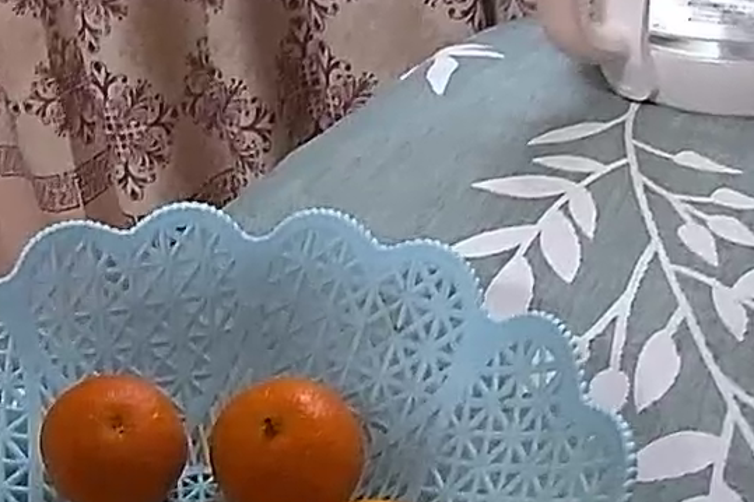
Hooking the orange at pixel (115, 439) and towing it leftward across the picture would take it which way, away from the centre or toward the centre? away from the centre
Suppose the picture is shown in a mirror. Does the orange at pixel (115, 439) then appear on the left? no
